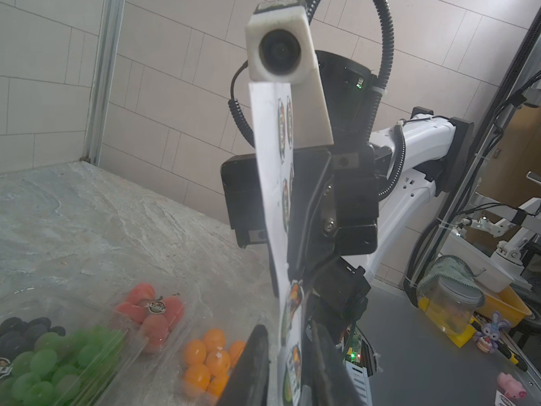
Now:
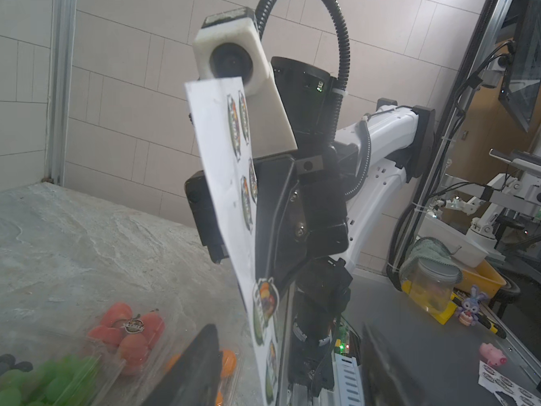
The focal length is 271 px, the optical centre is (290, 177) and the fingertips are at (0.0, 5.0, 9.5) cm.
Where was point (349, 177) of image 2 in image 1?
[381, 179]
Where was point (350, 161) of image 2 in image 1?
[382, 163]
